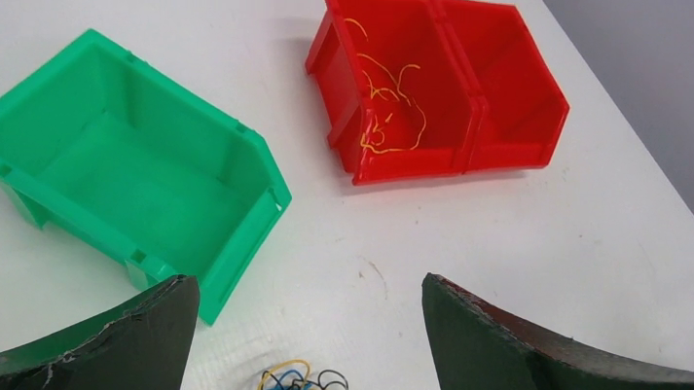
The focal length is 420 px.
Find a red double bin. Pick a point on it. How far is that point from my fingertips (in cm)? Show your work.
Where the fingertips would meet: pixel (308, 285), depth ≈ 14.9 cm
Red double bin: pixel (446, 104), depth ≈ 40.4 cm
Forward = object depth - fingertip depth = 40.4 - 14.9 = 25.5 cm
Right of the fingertips ≈ 12.9 cm
Down from the fingertips ≈ -14.2 cm
Distance = √(forward² + right² + down²) = √(25.5² + 12.9² + (-14.2)²) = 31.9 cm
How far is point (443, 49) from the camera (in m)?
0.401
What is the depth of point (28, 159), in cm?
28.8
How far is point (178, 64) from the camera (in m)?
0.395
